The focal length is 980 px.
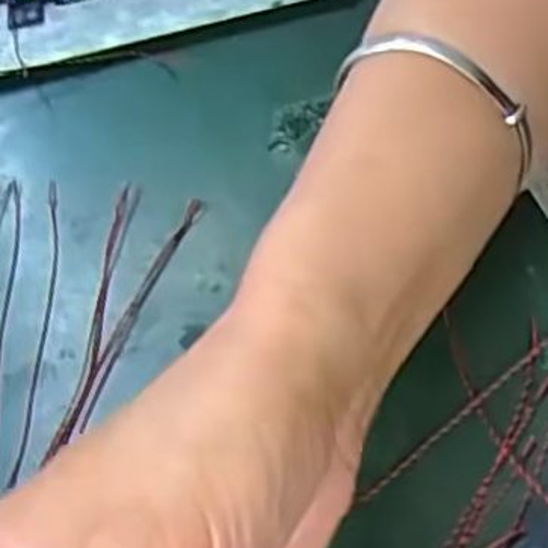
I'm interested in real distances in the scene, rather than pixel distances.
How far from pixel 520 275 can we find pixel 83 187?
0.517 ft

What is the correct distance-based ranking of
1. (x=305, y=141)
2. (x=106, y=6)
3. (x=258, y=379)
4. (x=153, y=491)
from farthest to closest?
(x=106, y=6) > (x=305, y=141) > (x=258, y=379) > (x=153, y=491)

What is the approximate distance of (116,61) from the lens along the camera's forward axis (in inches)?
15.05

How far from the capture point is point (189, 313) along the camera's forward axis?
324mm

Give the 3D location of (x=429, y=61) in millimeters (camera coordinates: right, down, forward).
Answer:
(45, -61, 278)

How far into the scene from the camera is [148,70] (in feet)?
1.254

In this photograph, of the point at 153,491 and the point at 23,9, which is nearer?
the point at 153,491

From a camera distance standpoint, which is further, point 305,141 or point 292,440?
point 305,141

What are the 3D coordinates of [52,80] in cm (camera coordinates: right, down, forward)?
(-8.5, -7.4, 37.9)

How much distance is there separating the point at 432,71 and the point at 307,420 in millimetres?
117

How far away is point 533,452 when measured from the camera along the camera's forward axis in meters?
0.283

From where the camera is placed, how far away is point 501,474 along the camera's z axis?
0.281m

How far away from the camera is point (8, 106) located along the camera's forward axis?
0.378 meters

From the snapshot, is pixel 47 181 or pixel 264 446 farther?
pixel 47 181

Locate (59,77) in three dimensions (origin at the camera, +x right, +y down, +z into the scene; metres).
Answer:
(-0.082, -0.076, 0.380)

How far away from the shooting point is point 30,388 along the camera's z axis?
32.2cm

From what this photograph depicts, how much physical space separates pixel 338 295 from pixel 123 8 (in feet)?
0.701

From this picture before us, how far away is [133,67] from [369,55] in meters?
0.125

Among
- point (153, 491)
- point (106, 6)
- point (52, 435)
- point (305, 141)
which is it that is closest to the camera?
point (153, 491)

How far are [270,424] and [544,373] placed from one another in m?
0.122

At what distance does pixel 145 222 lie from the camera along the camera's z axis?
34.7cm

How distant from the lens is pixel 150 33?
0.384 m
